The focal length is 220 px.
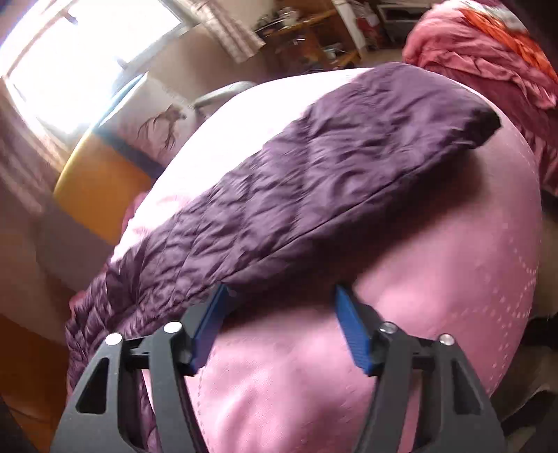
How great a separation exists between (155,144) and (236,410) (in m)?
0.943

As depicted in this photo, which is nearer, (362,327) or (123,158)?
(362,327)

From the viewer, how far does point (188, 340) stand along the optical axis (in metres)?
0.071

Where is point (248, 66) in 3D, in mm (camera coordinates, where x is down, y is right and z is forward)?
(-1175, -218, 1149)

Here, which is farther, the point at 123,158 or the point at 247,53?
the point at 247,53

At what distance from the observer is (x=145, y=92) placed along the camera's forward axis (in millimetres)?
633

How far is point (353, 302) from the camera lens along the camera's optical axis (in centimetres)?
9.2

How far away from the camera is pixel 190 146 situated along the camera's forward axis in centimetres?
40.5

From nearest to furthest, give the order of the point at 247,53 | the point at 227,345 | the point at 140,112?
the point at 227,345 < the point at 140,112 < the point at 247,53

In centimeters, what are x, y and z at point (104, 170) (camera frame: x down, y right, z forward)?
(-28.9, -79.5, 69.7)

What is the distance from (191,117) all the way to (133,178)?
385 millimetres

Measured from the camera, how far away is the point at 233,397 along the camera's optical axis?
118mm

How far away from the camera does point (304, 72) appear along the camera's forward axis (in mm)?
1205

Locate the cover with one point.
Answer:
(418, 278)

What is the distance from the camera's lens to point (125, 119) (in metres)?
0.621

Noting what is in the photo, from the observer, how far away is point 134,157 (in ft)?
2.505

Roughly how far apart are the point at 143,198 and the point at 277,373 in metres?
0.895

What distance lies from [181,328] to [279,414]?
0.298 ft
